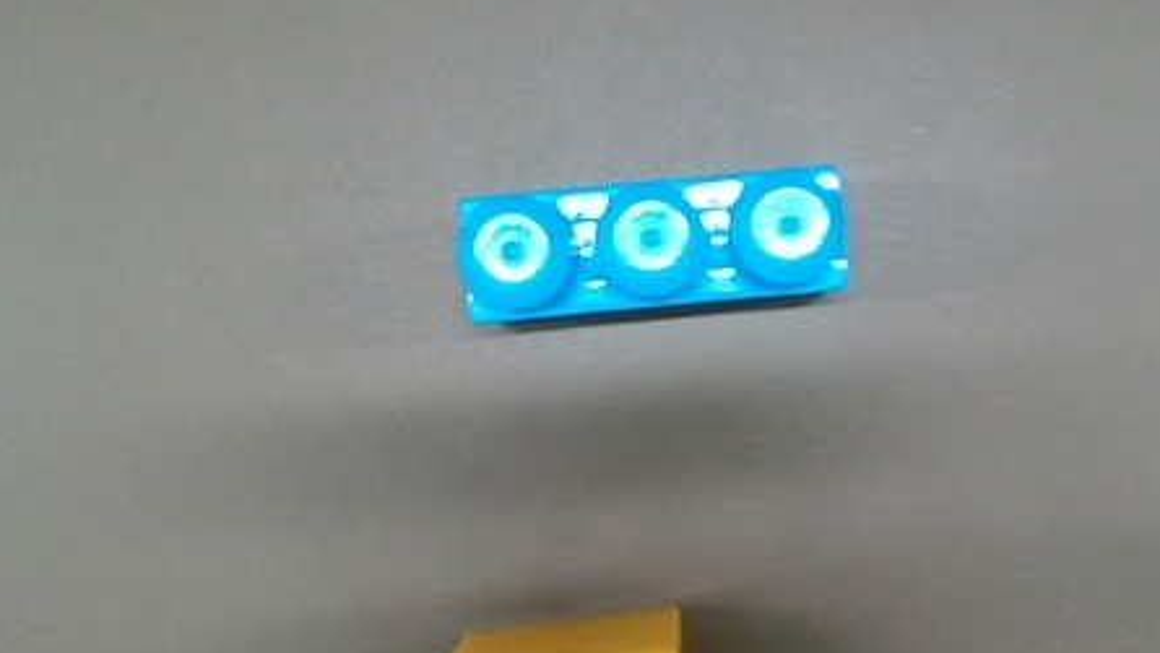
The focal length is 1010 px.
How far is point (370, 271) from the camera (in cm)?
28.6
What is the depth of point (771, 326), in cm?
28.9
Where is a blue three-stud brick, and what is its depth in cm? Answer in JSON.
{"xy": [747, 232], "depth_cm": 23.7}
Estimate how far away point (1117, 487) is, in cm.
29.3
